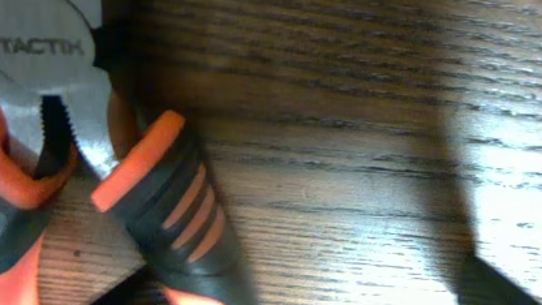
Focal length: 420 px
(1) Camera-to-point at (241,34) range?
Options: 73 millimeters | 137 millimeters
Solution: 73 millimeters
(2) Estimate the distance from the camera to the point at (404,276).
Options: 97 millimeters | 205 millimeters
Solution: 97 millimeters
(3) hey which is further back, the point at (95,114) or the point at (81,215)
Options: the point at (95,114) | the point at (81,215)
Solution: the point at (81,215)
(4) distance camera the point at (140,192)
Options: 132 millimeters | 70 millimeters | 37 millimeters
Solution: 70 millimeters
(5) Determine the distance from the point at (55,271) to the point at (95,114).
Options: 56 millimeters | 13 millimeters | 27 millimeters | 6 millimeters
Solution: 56 millimeters
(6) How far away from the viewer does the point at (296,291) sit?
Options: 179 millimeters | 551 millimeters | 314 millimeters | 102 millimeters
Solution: 102 millimeters
